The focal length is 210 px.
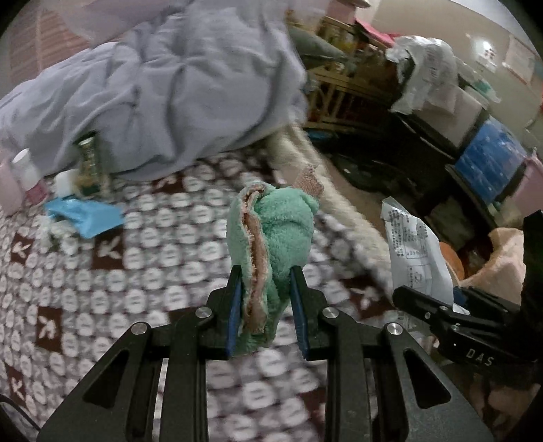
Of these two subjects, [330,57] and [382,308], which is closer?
[382,308]

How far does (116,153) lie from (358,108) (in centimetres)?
127.4

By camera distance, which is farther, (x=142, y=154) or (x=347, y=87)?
(x=347, y=87)

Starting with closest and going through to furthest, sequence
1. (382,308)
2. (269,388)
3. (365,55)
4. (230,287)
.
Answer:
(230,287), (269,388), (382,308), (365,55)

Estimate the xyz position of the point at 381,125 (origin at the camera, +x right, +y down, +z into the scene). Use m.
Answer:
(0.702, -0.607, 1.146)

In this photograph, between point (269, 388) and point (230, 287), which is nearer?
point (230, 287)

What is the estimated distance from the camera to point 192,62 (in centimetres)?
21.8

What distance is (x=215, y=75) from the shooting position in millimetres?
227

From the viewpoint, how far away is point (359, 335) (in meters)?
0.064

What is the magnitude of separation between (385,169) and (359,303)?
4.449 feet

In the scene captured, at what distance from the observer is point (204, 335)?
0.068m

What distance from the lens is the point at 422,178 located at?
1.184 meters

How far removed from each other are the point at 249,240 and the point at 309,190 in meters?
0.066

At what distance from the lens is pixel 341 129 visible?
1173 millimetres

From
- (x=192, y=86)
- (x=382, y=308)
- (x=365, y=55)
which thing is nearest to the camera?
(x=382, y=308)

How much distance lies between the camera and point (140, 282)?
200 millimetres

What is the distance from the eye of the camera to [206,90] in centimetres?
23.0

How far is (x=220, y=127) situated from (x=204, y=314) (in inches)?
9.83

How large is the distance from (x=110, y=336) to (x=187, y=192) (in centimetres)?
21.3

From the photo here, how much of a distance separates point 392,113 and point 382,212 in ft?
3.748

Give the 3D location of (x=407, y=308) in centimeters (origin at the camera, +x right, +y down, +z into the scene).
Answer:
(10.4, 6.6, 12.9)

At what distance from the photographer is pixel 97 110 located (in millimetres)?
194

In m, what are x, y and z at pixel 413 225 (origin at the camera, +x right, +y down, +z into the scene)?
(0.118, 0.003, 0.150)
